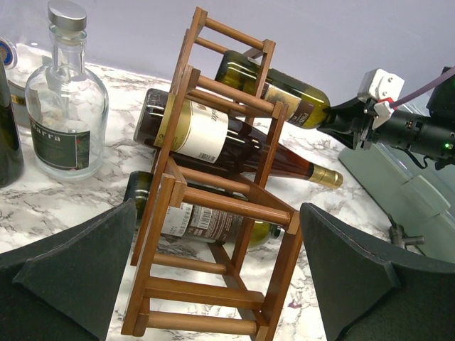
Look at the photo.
Q: To slide the wine bottle located at x=307, y=102 away from the centre of the photo, which side of it should you push on, right or left?
A) left B) right
A: A)
Q: From the camera's view, a person staring at the olive-green bottle located at x=192, y=222 hears 'look at the wine bottle located at x=307, y=102'. Which way do they turn, left or right?
A) right B) left
A: A)
